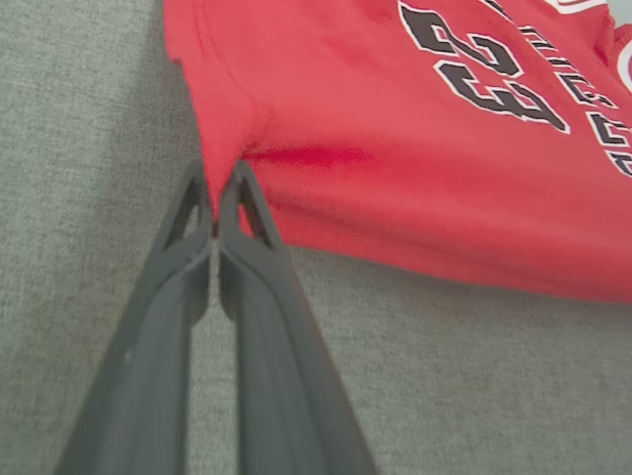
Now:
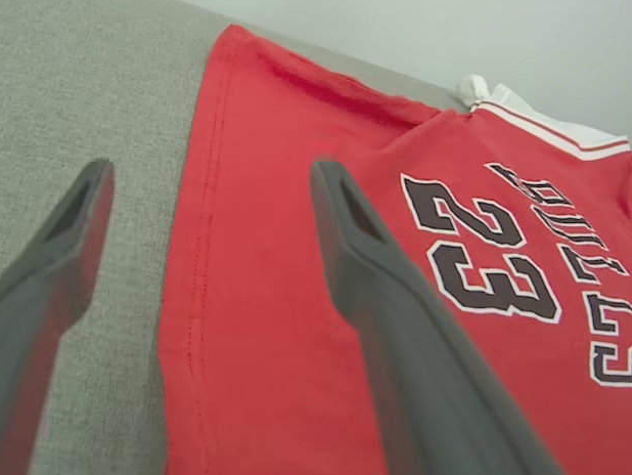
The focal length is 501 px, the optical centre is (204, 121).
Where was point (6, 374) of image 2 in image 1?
on the gripper
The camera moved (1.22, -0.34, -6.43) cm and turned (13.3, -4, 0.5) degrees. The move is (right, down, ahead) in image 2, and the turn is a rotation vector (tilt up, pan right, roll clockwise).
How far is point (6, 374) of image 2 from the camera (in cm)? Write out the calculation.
Match in image 1: it moves with the camera, so can't triangulate
Depth ≈ 6.2 cm
